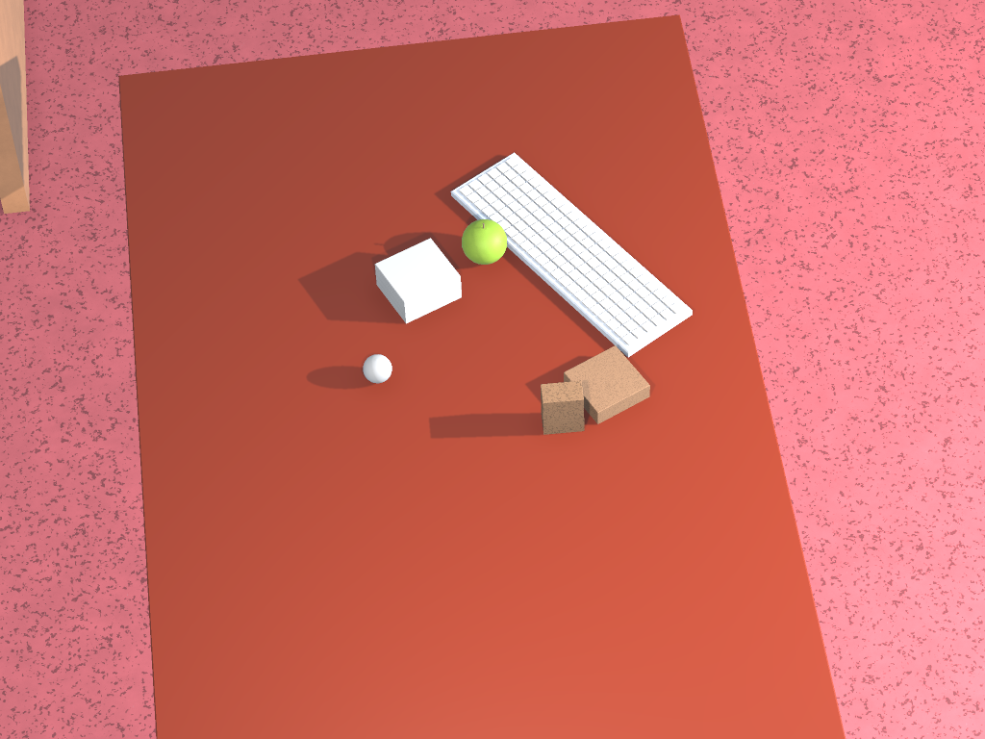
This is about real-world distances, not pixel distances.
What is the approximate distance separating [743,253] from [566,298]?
1269mm

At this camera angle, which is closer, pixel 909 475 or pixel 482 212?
pixel 482 212

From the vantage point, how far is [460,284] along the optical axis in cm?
450.6

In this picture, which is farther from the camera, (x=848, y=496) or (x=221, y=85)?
(x=848, y=496)

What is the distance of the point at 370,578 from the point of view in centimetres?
420.7

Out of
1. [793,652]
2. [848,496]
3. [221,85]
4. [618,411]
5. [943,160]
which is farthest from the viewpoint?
[943,160]

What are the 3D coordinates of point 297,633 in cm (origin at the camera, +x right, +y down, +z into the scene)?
(-27.7, 37.5, 415.3)

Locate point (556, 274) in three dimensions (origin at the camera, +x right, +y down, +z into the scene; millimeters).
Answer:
(99, -147, 4533)

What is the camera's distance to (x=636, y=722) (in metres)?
4.043

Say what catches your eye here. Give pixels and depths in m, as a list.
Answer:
- ball (377, 369): 4.399 m

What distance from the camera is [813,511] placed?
5.329 m

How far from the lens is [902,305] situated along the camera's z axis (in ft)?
18.458

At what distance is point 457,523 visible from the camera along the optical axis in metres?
4.263

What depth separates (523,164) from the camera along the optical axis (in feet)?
15.367

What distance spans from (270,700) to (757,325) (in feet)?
5.946

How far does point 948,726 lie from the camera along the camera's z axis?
503.6cm

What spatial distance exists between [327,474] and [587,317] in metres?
0.483

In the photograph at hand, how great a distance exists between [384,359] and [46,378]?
1360mm
